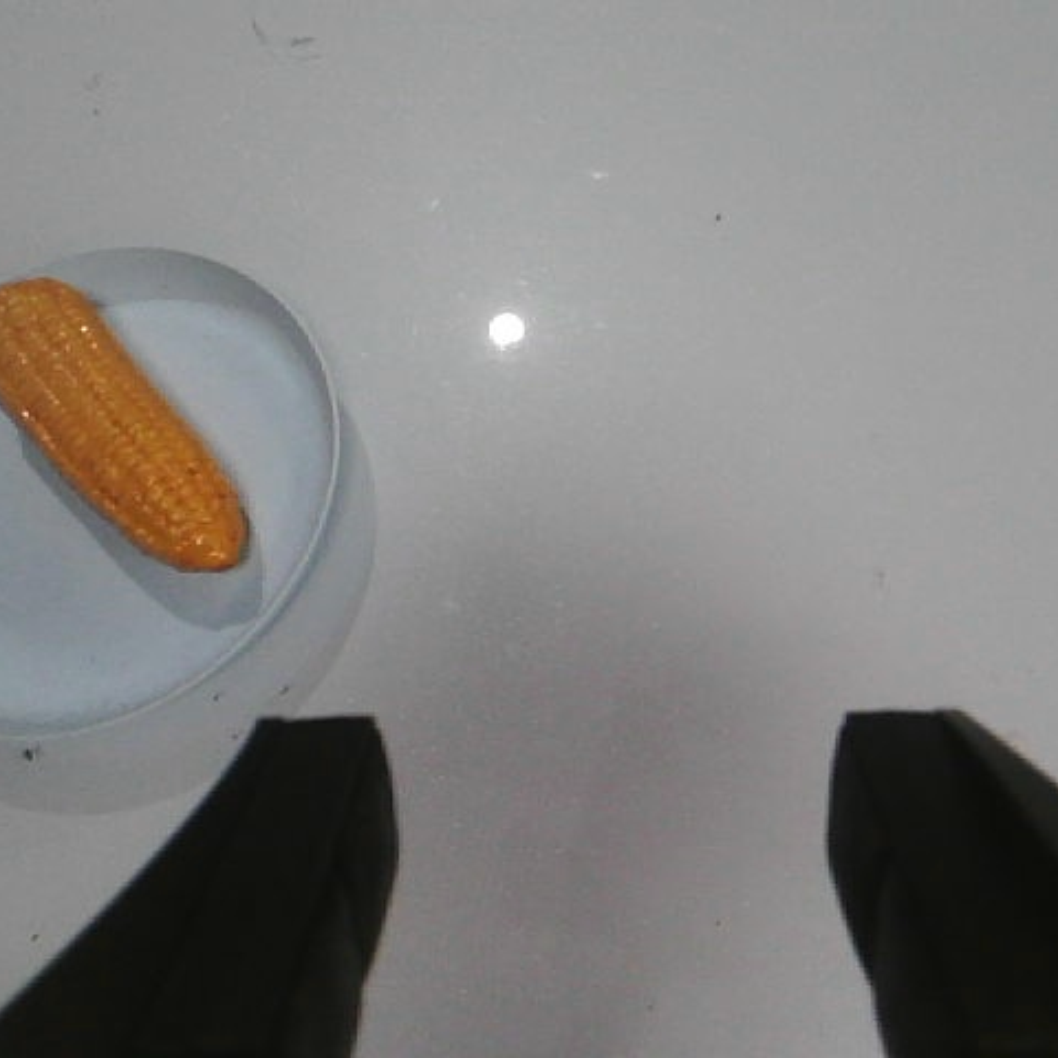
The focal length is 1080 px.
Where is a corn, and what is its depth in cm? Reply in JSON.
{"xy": [40, 347], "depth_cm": 36.9}
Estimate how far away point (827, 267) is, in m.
0.400
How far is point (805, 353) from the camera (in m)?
0.388
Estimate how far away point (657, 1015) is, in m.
0.318
